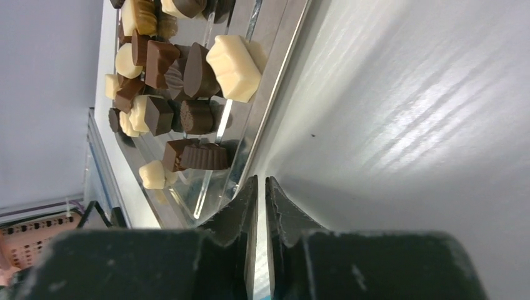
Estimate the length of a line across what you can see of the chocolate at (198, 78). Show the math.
Physical size ≈ 3.3 cm
Edges: (189, 50), (204, 97)
Apparent size = √((204 − 189)² + (97 − 50)²) = 49 px
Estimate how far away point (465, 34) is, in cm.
8.3
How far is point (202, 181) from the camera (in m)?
0.212
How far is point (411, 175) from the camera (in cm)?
9.9
